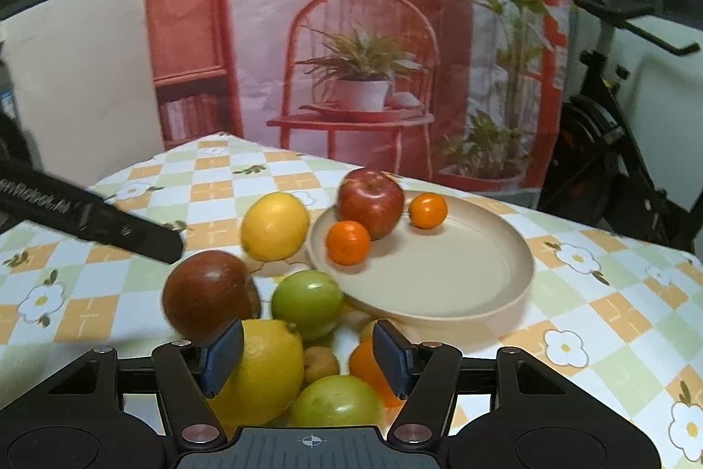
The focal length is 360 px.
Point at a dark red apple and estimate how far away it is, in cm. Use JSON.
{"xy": [371, 198], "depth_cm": 30.0}
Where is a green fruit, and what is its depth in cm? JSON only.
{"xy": [309, 301], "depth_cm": 21.8}
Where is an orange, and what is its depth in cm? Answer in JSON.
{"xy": [347, 242], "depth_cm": 28.7}
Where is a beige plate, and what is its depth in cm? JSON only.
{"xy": [468, 268], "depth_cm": 29.1}
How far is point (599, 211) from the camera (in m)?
0.933
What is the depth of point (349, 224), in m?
0.293
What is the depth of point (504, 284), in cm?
26.5
